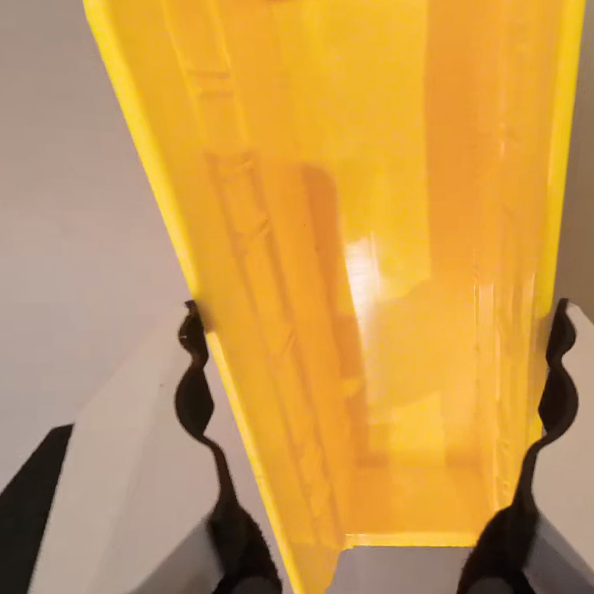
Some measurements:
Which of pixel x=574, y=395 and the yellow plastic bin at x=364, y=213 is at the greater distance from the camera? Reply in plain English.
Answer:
Depth comparison of pixel x=574, y=395 and the yellow plastic bin at x=364, y=213: the farther is the yellow plastic bin at x=364, y=213.
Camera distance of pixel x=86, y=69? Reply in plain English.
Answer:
The range from the camera to pixel x=86, y=69 is 0.255 metres.
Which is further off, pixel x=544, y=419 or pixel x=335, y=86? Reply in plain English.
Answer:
Between pixel x=544, y=419 and pixel x=335, y=86, the one lying at greater depth is pixel x=335, y=86.
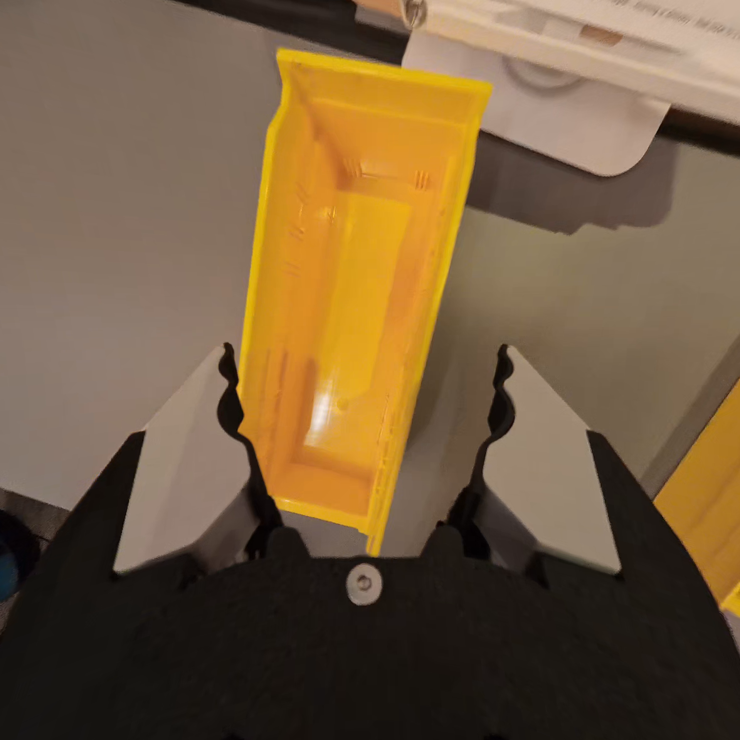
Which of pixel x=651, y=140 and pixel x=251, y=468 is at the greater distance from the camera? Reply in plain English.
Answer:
Depth comparison of pixel x=651, y=140 and pixel x=251, y=468: the farther is pixel x=651, y=140.
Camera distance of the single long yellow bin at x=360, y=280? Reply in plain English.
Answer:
The range from the camera to the single long yellow bin at x=360, y=280 is 0.282 metres.
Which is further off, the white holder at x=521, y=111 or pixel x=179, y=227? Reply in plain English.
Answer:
Between the white holder at x=521, y=111 and pixel x=179, y=227, the one lying at greater depth is pixel x=179, y=227.
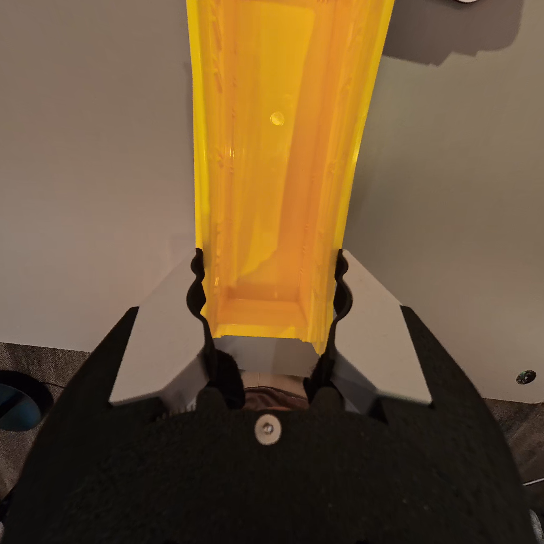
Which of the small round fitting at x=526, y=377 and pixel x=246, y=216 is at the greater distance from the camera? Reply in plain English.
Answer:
Depth comparison of the small round fitting at x=526, y=377 and pixel x=246, y=216: the farther is the small round fitting at x=526, y=377.
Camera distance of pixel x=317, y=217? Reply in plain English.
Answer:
The range from the camera to pixel x=317, y=217 is 0.190 metres.
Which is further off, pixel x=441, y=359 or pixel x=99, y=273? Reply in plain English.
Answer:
Between pixel x=441, y=359 and pixel x=99, y=273, the one lying at greater depth is pixel x=99, y=273.
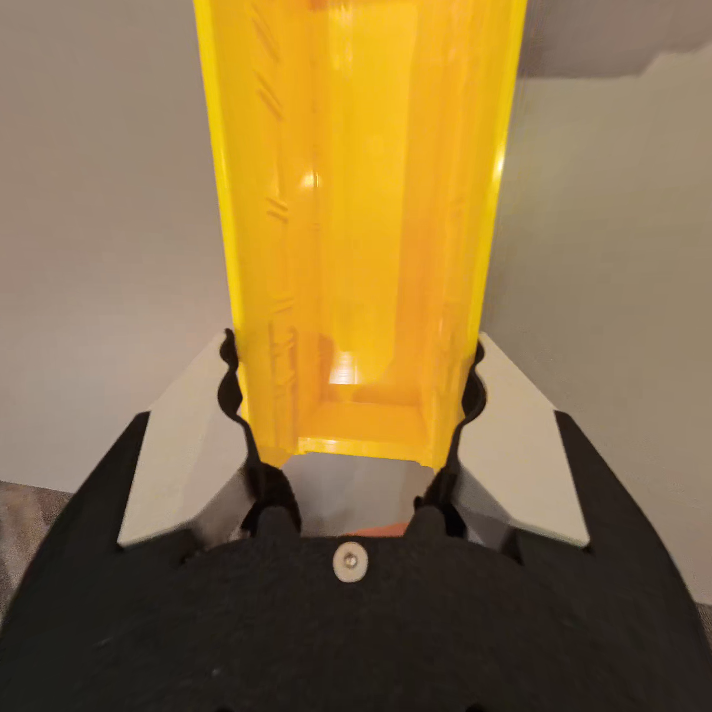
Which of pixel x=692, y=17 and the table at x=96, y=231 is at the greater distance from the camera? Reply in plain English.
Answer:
Depth comparison of pixel x=692, y=17 and the table at x=96, y=231: the farther is the table at x=96, y=231.
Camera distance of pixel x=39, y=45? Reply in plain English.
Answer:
The range from the camera to pixel x=39, y=45 is 0.272 metres.
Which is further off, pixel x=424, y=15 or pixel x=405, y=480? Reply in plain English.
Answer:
Between pixel x=424, y=15 and pixel x=405, y=480, the one lying at greater depth is pixel x=405, y=480.
